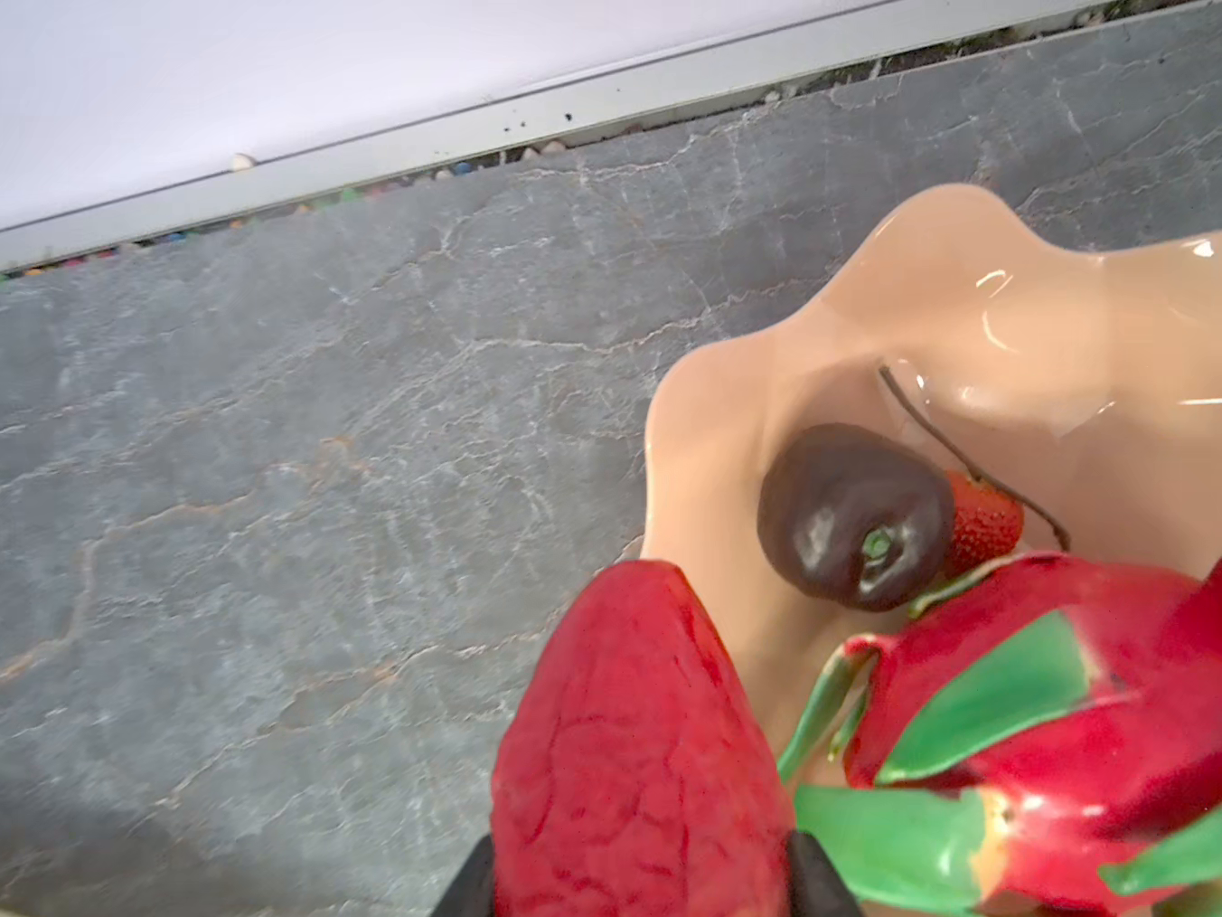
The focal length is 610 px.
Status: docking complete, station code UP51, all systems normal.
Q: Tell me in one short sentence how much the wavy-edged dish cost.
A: I can't tell its price from the photo.
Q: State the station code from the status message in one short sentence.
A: The station code is UP51.
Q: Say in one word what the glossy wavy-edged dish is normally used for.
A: Serving
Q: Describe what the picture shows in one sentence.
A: A gripper holds a wrinkled red object beside a glossy peach dish of fruit-like items on a grey marbled surface.
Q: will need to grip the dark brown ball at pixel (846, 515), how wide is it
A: 5.9 cm
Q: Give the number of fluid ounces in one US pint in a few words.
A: 16 US fluid ounces
